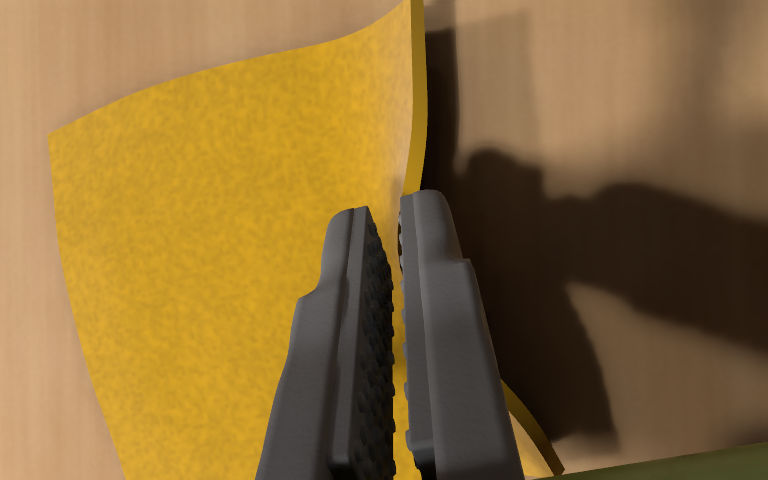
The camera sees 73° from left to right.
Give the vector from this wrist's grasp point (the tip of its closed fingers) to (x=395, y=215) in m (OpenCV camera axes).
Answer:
(0.000, 0.003, 0.009)

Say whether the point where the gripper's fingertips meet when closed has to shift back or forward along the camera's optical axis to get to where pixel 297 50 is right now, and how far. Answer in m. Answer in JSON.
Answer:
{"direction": "forward", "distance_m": 0.023}

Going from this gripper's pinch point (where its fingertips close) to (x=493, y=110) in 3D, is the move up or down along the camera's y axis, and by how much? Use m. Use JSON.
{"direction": "up", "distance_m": 0.031}

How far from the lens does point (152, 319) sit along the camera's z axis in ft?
0.588

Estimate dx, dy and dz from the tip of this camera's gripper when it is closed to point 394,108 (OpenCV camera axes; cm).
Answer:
(0.0, -2.8, 0.5)

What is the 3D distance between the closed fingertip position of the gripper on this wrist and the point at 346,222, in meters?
0.029

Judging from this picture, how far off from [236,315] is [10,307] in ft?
0.307

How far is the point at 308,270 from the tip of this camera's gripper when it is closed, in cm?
4.2

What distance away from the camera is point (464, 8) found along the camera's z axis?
6.49 inches

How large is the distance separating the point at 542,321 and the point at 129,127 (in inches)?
6.06

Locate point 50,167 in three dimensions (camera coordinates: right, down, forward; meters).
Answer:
(-0.124, -0.027, 0.192)

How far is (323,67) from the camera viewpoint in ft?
0.547

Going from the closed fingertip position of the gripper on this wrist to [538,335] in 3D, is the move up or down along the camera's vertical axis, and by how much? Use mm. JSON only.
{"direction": "down", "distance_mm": 40}

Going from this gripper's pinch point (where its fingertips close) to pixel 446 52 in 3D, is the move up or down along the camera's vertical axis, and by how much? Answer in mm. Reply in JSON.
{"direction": "up", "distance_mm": 50}

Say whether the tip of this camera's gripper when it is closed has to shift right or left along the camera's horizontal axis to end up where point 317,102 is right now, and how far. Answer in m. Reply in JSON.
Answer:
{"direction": "left", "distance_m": 0.025}

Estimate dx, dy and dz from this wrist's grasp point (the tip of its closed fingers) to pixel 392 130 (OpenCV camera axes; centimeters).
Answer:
(-0.1, -2.2, 0.7)

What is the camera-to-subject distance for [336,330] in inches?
3.48

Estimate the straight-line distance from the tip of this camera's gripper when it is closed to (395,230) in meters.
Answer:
0.012

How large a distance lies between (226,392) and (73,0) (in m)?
0.154

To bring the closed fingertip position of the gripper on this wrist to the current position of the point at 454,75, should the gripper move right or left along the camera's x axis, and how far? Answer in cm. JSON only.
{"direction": "right", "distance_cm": 2.0}
